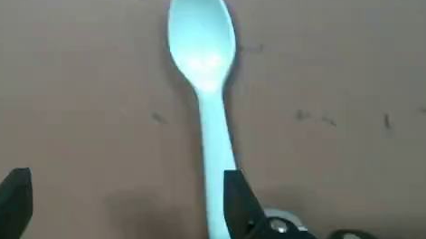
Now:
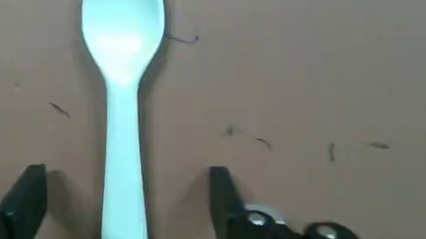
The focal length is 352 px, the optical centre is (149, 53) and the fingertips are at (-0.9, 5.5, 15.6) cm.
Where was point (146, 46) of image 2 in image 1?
[223, 59]
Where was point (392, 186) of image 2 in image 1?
out of view
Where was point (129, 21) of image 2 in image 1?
[208, 42]
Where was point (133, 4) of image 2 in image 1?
[209, 30]
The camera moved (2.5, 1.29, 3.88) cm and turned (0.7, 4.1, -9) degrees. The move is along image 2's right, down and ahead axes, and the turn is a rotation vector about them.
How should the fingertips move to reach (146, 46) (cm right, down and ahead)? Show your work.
Match in image 1: (223, 59)
Lens distortion: small
Without the rotation = (223, 59) rotated by (-0.7, -4.1, 9) degrees = (195, 73)
Parallax in x = 195 − 146 = 49 px
Pixels from centre = 195 − 149 = 46 px
Depth = (focal length × move right − pixels from centre × move ahead) ÷ parallax = (352 × 2.5 − 46 × 3.88) ÷ 49 = (880 − 178.48) ÷ 49 = 701.52 ÷ 49 = 14.3 cm
Right of the camera = (x − centre x) × depth ÷ focal length = (146 − 149) × 14.3 ÷ 352 = -0.1 cm
Down from the camera = (y − centre y) × depth ÷ focal length = (46 − 53) × 14.3 ÷ 352 = -0.3 cm
From the fingertips = (right, down, depth) − fingertips = (-0.1, -0.3, 14.3) − (-0.9, 5.5, 15.6) = (0.8, -5.8, -1.3) cm
Between the fingers? no
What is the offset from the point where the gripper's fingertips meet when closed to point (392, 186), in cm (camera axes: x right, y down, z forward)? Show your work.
Match in image 1: out of view, so can't triangulate
Estimated depth ≈ 14.3 cm
Right of the camera ≈ 10.0 cm
Down from the camera ≈ 5.5 cm
From the fingertips = (right, down, depth) − fingertips = (10.0, 5.5, 14.3) − (-0.9, 5.5, 15.6) = (10.9, 0.0, -1.3) cm
Between the fingers? no
